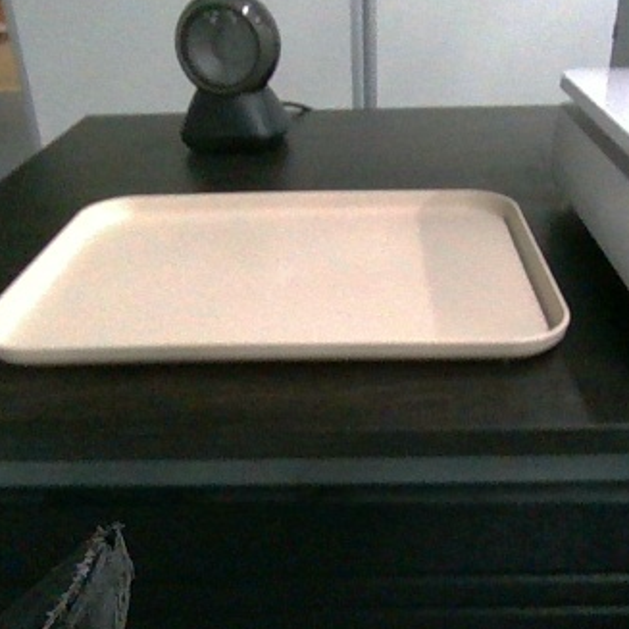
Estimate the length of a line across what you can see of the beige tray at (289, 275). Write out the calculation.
True size ≈ 30.4 cm
Endpoints: (13, 280), (548, 272)
Apparent size = √((548 - 13)² + (280 - 272)²) = 535 px
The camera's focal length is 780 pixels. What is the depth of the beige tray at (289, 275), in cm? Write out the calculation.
Distance = focal length · true size / apparent size = 780 · 30.4 / 535 = 44.3 cm
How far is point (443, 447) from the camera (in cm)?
33.2
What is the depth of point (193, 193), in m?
0.601
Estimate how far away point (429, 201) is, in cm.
54.8
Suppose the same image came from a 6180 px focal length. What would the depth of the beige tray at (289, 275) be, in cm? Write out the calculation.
Distance = focal length · true size / apparent size = 6180 · 30.4 / 535 = 351.2 cm
